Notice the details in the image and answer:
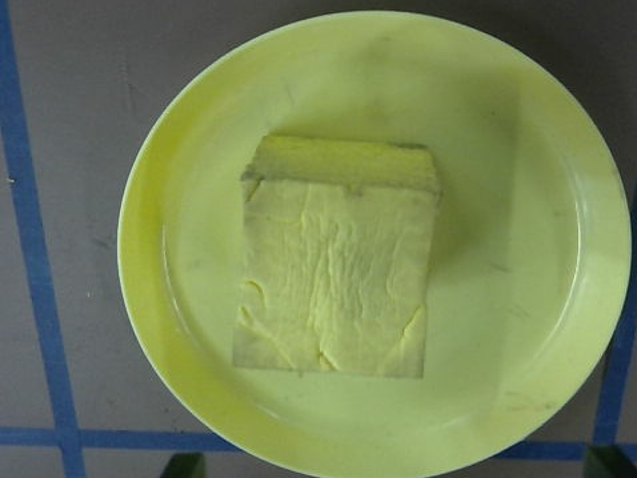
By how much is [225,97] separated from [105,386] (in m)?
0.141

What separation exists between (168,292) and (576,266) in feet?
0.524

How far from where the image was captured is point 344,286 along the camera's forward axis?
18.1 cm

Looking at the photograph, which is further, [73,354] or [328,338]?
[73,354]

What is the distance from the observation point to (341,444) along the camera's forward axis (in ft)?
0.864

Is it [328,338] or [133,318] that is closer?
[328,338]

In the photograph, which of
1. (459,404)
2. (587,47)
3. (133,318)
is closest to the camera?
(587,47)

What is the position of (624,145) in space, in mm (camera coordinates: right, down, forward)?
(112, -34, 220)

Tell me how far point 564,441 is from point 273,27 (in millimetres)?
212

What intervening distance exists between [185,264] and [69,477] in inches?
5.04

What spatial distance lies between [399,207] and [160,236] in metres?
0.107

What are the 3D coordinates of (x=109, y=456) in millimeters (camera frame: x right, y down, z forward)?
(-95, 99, 287)

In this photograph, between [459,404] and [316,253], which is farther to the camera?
[459,404]

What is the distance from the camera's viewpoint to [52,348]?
0.268m

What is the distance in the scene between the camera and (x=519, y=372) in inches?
9.90

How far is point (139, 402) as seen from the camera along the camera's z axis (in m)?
0.275

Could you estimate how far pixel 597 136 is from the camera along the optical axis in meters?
0.203

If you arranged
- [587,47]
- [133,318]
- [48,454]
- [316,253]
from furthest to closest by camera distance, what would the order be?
1. [48,454]
2. [133,318]
3. [587,47]
4. [316,253]

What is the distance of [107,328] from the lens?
26.3cm

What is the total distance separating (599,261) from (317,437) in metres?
0.135

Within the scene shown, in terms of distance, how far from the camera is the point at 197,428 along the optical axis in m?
0.278

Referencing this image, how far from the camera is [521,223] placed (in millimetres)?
231

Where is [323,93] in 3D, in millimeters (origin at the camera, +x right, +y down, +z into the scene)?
(2, -52, 219)
